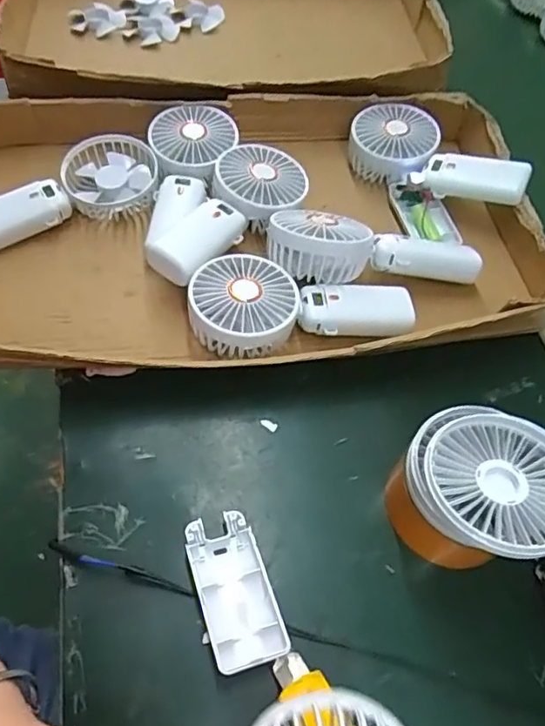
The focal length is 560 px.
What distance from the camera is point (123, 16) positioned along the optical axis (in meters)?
0.731

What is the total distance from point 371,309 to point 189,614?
10.60 inches

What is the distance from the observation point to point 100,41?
71.9 cm

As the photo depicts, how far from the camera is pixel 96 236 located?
1.759 feet

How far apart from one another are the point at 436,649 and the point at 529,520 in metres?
0.107

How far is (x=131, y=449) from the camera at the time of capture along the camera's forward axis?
16.23 inches

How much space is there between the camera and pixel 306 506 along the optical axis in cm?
40.1

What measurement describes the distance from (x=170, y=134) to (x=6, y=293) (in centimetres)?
22.2

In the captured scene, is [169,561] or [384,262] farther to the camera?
[384,262]

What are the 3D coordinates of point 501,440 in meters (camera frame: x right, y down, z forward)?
(0.140, 0.048, 0.351)

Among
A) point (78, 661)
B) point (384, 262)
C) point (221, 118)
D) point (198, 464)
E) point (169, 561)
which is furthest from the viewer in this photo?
point (221, 118)

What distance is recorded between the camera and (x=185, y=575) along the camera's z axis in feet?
1.188

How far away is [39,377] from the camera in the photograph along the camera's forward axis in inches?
48.97

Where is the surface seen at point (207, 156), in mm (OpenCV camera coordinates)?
(-63, -199, 547)

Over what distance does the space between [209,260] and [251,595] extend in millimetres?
260

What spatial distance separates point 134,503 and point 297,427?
0.134 metres

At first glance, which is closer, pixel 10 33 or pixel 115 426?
pixel 115 426

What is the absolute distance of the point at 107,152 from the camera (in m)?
0.552

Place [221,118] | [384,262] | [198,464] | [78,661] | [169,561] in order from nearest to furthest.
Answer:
[78,661] → [169,561] → [198,464] → [384,262] → [221,118]

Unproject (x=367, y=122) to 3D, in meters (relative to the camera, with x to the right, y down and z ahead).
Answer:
(0.096, -0.245, 0.588)

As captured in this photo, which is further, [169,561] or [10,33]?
[10,33]

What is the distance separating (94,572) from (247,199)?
0.332 meters

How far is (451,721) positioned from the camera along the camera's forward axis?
33.2 cm
